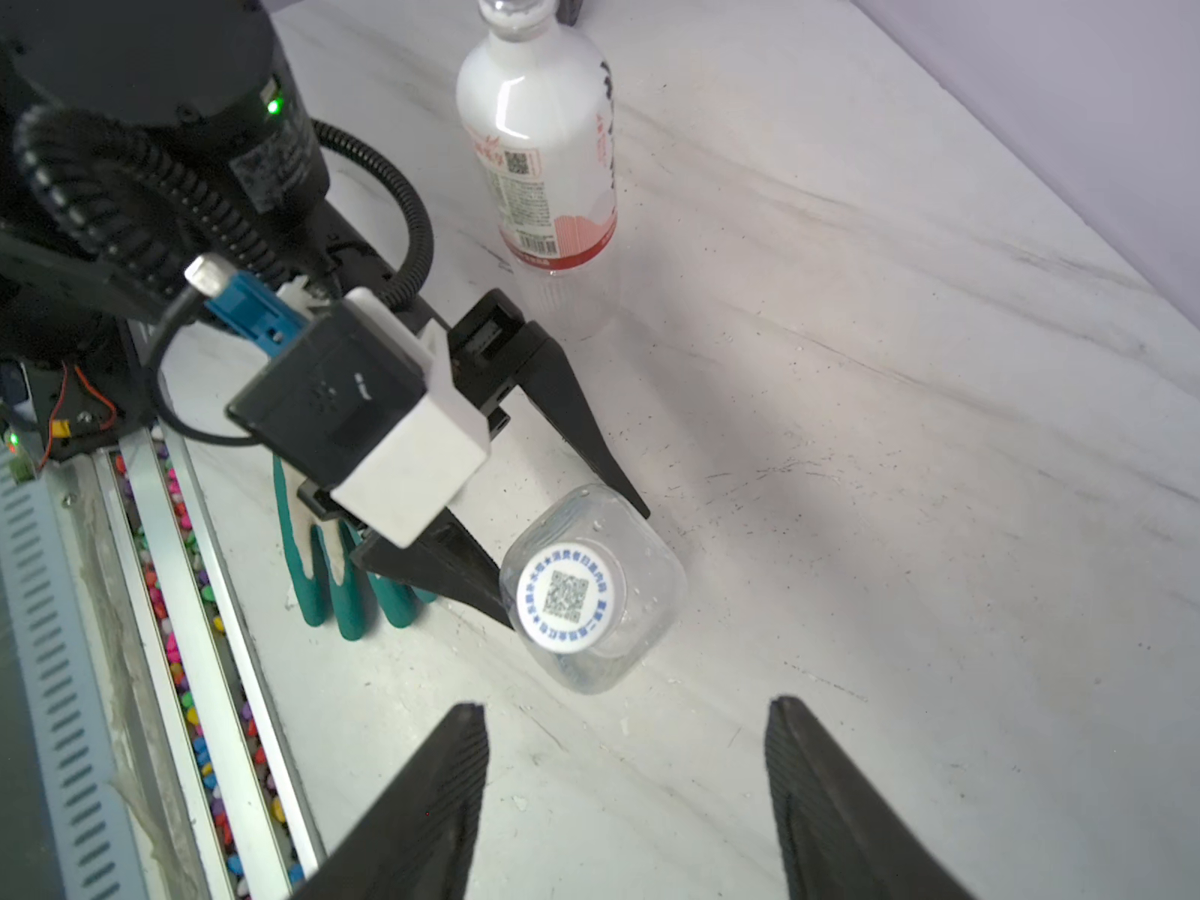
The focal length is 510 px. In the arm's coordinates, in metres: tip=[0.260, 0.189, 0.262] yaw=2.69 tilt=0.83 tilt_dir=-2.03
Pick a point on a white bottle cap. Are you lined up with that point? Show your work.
White bottle cap: pixel (567, 604)
Spot straight below the gripper: (618, 669)
Error right in the picture ≈ -0.016 m
Error up in the picture ≈ 0.024 m
Picture right, in the arm's axes = (cos(yaw), sin(yaw)) = (cos(2.69), sin(2.69)) = (-0.900, 0.436)
Picture up, in the arm's axes = (-sin(yaw), cos(yaw)) = (-0.436, -0.900)
Move = error right · picture right + error up · picture up = -0.016 · (-0.900, 0.436) + 0.024 · (-0.436, -0.900) = (0.004, -0.029) m
Target = tip + move = (0.260, 0.189) + (0.004, -0.029) = (0.264, 0.160) m
Distance to move = √(0.004² + (-0.029)²) = 0.029 m
Lined up (within 0.02 m)? 0.029 ≥ 0.02, so no
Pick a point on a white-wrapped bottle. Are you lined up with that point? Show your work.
White-wrapped bottle: pixel (532, 88)
Spot straight below the gripper: (618, 669)
Error right in the picture ≈ -0.041 m
Error up in the picture ≈ 0.222 m
Picture right, in the arm's axes = (cos(yaw), sin(yaw)) = (cos(2.69), sin(2.69)) = (-0.900, 0.436)
Picture up, in the arm's axes = (-sin(yaw), cos(yaw)) = (-0.436, -0.900)
Move = error right · picture right + error up · picture up = -0.041 · (-0.900, 0.436) + 0.222 · (-0.436, -0.900) = (-0.060, -0.218) m
Target = tip + move = (0.260, 0.189) + (-0.060, -0.218) = (0.200, -0.029) m
Distance to move = √((-0.060)² + (-0.218)²) = 0.226 m
Lined up (within 0.02 m)? 0.226 ≥ 0.02, so no
